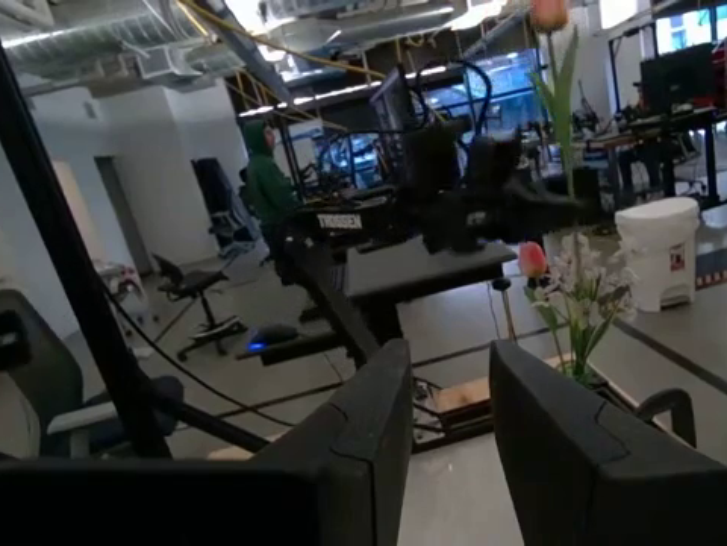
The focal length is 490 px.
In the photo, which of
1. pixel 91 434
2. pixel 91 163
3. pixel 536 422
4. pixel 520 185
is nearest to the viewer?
pixel 536 422

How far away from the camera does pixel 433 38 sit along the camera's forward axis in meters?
5.634

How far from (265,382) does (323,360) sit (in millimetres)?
404

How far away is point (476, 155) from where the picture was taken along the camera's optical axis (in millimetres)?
515

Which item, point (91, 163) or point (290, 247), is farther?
point (91, 163)

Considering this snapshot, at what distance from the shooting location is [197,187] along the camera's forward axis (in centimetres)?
588.7

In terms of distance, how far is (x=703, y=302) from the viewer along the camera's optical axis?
9.293 ft

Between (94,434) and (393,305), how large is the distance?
45.75 inches

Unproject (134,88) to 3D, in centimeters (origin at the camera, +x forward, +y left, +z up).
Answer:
(565.3, 251.1, 202.6)

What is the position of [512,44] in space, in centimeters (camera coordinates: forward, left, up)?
(547.1, -169.9, 259.2)

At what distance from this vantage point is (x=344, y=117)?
18.197 ft

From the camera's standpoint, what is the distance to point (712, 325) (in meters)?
2.558

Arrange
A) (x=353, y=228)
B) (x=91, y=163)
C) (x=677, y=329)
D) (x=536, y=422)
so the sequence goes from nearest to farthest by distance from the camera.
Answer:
(x=536, y=422)
(x=353, y=228)
(x=677, y=329)
(x=91, y=163)

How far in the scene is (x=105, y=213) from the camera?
5.601m

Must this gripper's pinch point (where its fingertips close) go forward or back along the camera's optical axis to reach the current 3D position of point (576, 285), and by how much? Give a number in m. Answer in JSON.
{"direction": "forward", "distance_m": 0.482}

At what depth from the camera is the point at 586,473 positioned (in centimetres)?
5.8

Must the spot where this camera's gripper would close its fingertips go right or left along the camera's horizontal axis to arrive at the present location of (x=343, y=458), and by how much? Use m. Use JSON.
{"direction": "left", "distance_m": 0.023}

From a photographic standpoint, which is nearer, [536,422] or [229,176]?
[536,422]

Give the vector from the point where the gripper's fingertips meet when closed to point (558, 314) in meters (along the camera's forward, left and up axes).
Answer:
(0.520, -0.236, -0.036)

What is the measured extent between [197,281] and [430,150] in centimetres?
363.7

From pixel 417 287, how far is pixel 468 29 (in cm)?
529.9

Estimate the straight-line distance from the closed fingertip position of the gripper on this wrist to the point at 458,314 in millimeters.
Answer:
3603

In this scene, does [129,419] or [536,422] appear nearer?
[536,422]

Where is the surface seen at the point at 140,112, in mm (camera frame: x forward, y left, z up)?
(5701, 2466, 1775)

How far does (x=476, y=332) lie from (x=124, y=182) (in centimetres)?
450.6

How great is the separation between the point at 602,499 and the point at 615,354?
287.3 centimetres

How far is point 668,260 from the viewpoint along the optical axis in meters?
2.779
